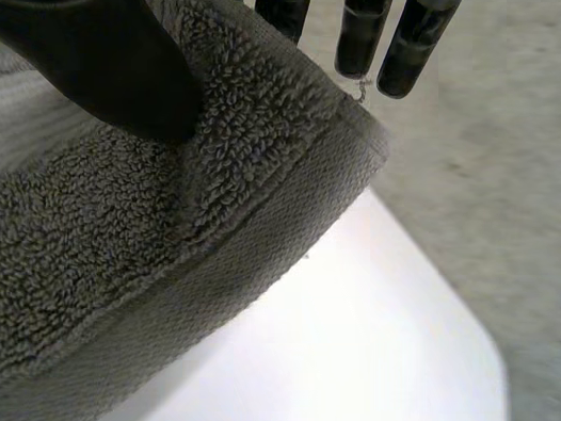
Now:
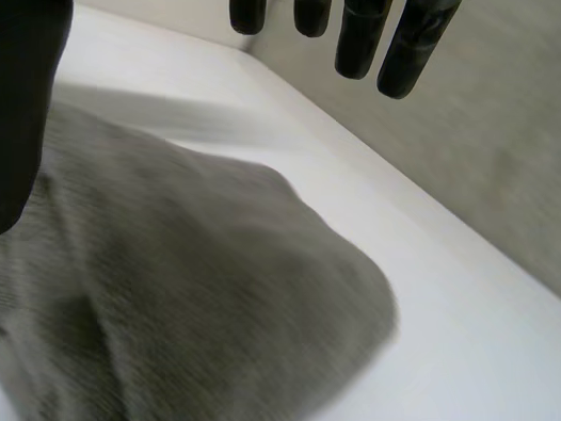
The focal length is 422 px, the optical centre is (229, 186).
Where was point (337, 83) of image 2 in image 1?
out of view
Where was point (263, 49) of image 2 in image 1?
out of view
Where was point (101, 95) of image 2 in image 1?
out of view
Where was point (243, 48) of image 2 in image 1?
out of view
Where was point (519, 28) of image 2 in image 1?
out of view
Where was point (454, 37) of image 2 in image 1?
out of view
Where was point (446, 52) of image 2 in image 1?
out of view
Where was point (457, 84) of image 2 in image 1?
out of view
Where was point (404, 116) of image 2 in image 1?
out of view
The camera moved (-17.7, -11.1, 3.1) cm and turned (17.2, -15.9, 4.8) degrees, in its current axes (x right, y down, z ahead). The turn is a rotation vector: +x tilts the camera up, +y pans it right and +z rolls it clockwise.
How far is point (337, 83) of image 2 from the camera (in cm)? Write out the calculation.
In image 1: out of view, so can't triangulate
Depth ≈ 82.7 cm
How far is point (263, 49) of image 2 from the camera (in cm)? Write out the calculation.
In image 1: out of view, so can't triangulate
Depth ≈ 96.3 cm
